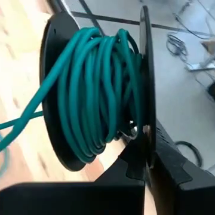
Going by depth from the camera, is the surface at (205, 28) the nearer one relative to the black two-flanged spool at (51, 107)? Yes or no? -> No
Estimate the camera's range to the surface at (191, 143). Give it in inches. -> The depth is 60.9 inches.
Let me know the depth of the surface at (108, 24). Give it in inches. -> The surface at (108, 24) sits about 76.3 inches away.
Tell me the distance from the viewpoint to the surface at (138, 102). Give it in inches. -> About 3.5 inches from the camera.
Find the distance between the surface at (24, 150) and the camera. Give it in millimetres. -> It's 244 millimetres away.
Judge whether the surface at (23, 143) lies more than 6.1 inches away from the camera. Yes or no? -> Yes
